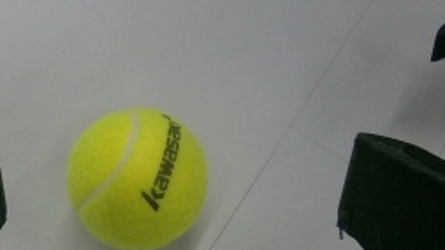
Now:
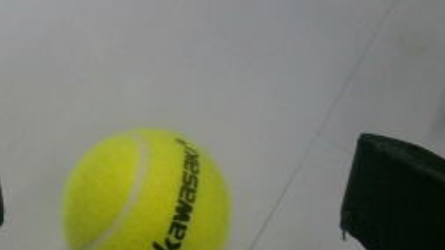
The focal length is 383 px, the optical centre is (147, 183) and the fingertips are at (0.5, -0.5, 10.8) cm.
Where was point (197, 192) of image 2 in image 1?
[178, 154]
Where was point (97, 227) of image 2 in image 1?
[96, 181]
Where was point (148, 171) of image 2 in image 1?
[138, 136]
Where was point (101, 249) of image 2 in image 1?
[98, 198]
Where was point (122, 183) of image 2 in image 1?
[117, 145]
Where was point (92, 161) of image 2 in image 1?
[93, 130]
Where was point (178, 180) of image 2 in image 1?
[163, 143]
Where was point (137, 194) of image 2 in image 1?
[129, 153]
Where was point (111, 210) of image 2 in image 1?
[108, 165]
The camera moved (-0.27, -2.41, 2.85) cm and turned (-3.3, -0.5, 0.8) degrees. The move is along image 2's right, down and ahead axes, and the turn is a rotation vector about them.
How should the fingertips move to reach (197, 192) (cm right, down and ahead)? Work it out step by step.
Same point in image 1: (178, 154)
Lens distortion: small
Without the rotation = (178, 154) rotated by (3.3, 0.5, -0.8) degrees = (181, 131)
Disparity in y = 131 - 192 = -61 px
Pixels from centre = 131 - 183 = -52 px
Depth = (focal length × move down - pixels from centre × move ahead) / disparity = (383 × (-2.41) - (-52) × 2.85) / (-61) = (-923.03 - (-148.2)) / (-61) = -774.83 / (-61) = 12.7 cm
Right of the camera = (x - centre x) × depth / focal length = (197 - 147) × 12.7 / 383 = 1.7 cm
Down from the camera = (y - centre y) × depth / focal length = (192 - 183) × 12.7 / 383 = 0.3 cm
From the fingertips = (right, down, depth) - fingertips = (1.7, 0.3, 12.7) - (0.5, -0.5, 10.8) = (1.2, 0.8, 1.9) cm
If I closed now, would that point be between the fingertips? no
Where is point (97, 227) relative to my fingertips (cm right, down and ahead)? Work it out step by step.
Same point in image 1: (96, 181)
Lens distortion: small
Without the rotation = (96, 181) rotated by (3.3, 0.5, -0.8) degrees = (99, 160)
Disparity in y = 160 - 227 = -67 px
Pixels from centre = 160 - 183 = -23 px
Depth = (focal length × move down - pixels from centre × move ahead) / disparity = (383 × (-2.41) - (-23) × 2.85) / (-67) = (-923.03 - (-65.55)) / (-67) = -857.48 / (-67) = 12.8 cm
Right of the camera = (x - centre x) × depth / focal length = (97 - 147) × 12.8 / 383 = -1.7 cm
Down from the camera = (y - centre y) × depth / focal length = (227 - 183) × 12.8 / 383 = 1.5 cm
From the fingertips = (right, down, depth) - fingertips = (-1.7, 1.5, 12.8) - (0.5, -0.5, 10.8) = (-2.2, 2.0, 2.0) cm
If I closed now, would that point be between the fingertips? no
